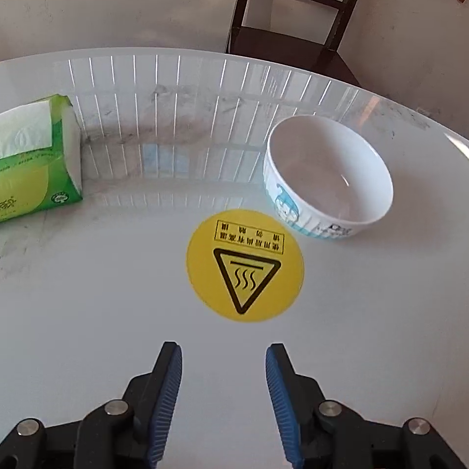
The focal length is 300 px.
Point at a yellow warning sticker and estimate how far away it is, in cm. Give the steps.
Pixel: (245, 264)
Edge pixels: (187, 265), (303, 265)
Span in pixels = 303 - 187 = 116 px
True span ≈ 9.8 cm
Depth = focal length × true span / span in pixels = 300 × 9.8 / 116 = 25.3 cm
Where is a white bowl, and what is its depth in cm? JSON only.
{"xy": [327, 182], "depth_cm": 27.8}
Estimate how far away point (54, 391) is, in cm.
18.5
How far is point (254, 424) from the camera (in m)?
0.200
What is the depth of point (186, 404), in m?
0.199
